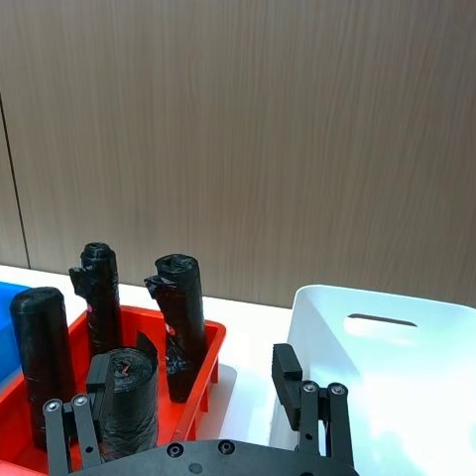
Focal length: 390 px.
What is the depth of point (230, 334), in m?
0.56
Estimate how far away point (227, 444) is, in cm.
10.1
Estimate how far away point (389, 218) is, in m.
0.53
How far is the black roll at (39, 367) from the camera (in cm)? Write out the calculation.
Physical span ≈ 4.1 cm
Endpoints: (23, 370), (71, 363)
Apparent span = √((71 − 23)² + (370 − 363)²) = 49 px
Distance from the camera = focal length × physical span ÷ apparent span = 390 × 4.1 ÷ 49 = 32.6 cm
